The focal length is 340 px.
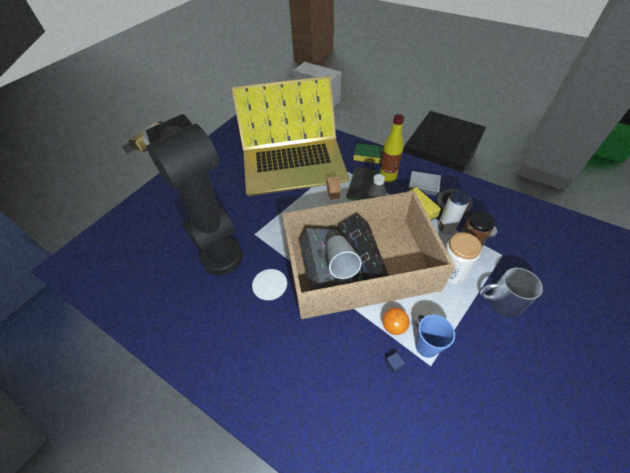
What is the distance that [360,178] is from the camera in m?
1.152

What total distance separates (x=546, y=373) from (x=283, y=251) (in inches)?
27.77

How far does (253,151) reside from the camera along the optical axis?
4.113 ft

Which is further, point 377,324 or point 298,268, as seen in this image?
point 298,268

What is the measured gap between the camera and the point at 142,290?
3.027ft

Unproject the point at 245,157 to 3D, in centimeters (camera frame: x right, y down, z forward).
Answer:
(-25.7, -29.1, 123.6)

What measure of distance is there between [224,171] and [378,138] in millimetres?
1907

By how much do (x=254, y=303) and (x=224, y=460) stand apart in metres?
1.016

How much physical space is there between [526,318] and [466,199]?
1.097 ft

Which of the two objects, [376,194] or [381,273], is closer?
[381,273]

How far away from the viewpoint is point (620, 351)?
78.3 cm

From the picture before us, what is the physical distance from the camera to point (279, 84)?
119.7 cm

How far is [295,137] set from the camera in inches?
49.91

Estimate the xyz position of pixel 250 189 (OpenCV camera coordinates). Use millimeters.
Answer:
(-216, -158, 1132)

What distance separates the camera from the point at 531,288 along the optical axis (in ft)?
2.696

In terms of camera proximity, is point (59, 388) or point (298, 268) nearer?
point (298, 268)

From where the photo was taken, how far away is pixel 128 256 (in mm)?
994
